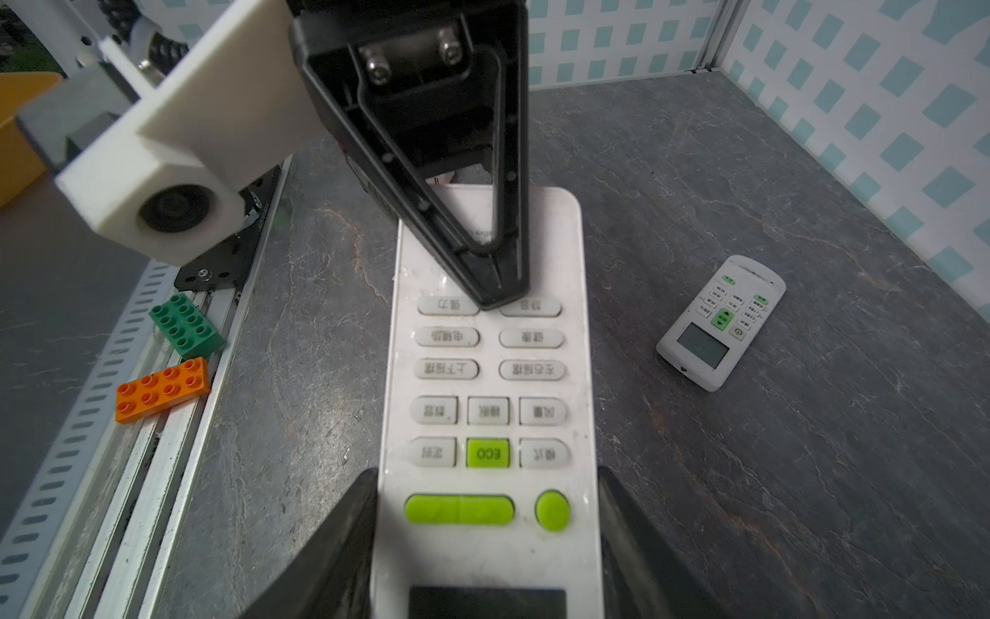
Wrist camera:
I want to know the distance between the gripper fingertips and the white TCL remote control @ (x=486, y=530). Use metres. Leave out the unit. Answer: 0.011
